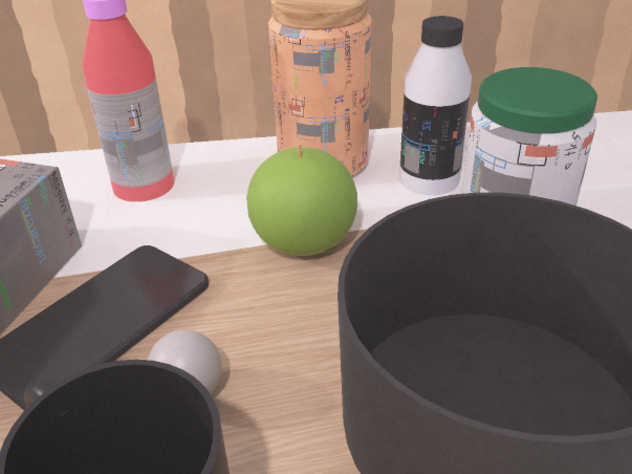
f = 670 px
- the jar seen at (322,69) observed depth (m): 0.508
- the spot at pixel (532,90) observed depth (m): 0.452
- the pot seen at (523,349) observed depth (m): 0.412
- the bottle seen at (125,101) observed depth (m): 0.507
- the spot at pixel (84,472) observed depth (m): 0.309
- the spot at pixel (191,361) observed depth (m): 0.365
